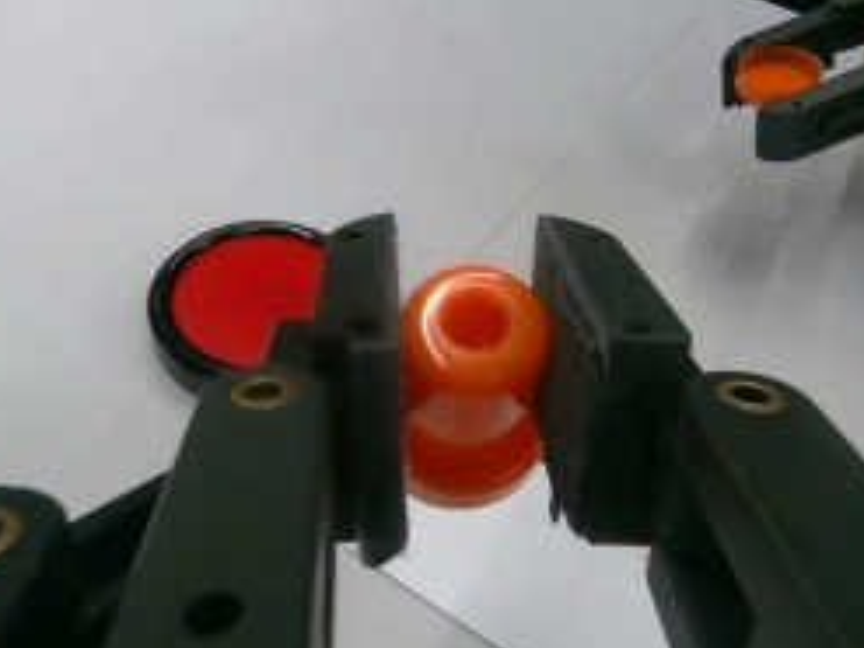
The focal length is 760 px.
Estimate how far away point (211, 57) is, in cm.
32.9
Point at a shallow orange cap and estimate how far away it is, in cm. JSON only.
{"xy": [781, 68], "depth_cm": 26.2}
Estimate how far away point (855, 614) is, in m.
0.048
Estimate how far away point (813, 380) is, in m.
0.257
